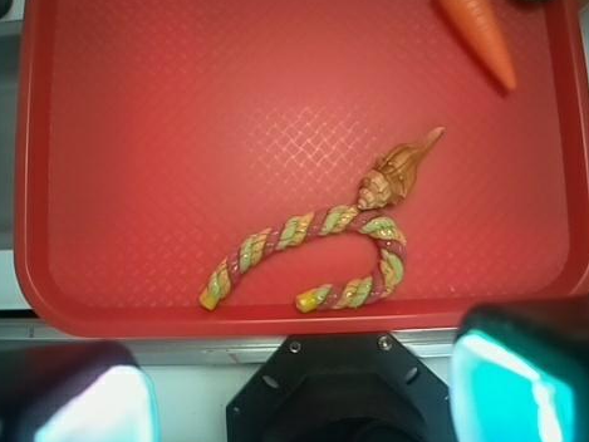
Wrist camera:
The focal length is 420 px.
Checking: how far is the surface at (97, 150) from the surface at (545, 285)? 33.6cm
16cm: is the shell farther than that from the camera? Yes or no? Yes
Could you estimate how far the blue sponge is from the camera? Not in frame
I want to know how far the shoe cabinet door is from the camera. No shoe cabinet door visible
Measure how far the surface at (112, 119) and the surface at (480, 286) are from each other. 29.0cm
